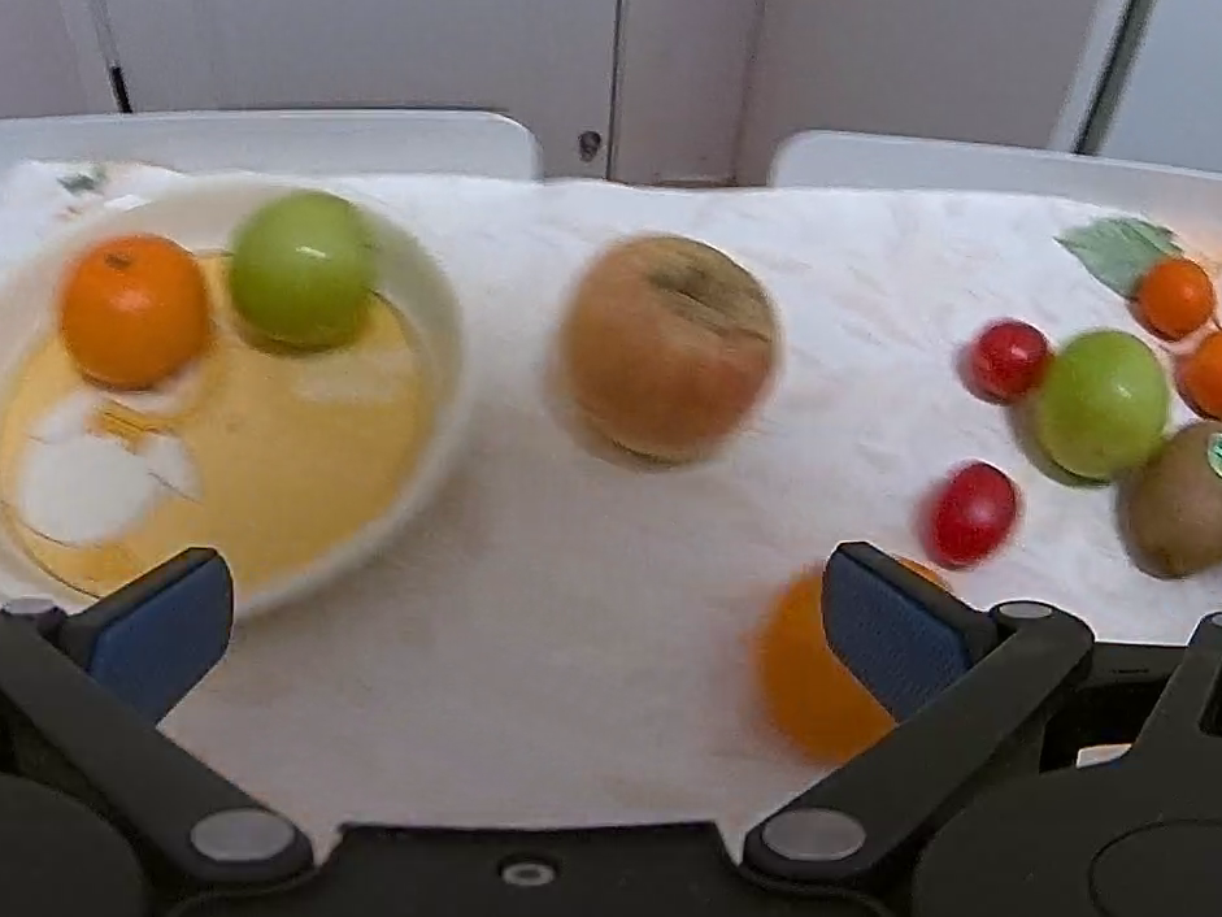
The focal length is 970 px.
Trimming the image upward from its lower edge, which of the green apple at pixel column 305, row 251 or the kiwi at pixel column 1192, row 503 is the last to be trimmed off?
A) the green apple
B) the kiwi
A) the green apple
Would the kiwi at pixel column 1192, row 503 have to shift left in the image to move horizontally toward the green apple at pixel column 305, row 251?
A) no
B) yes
B) yes
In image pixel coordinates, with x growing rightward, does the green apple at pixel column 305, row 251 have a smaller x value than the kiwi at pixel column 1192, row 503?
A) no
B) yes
B) yes
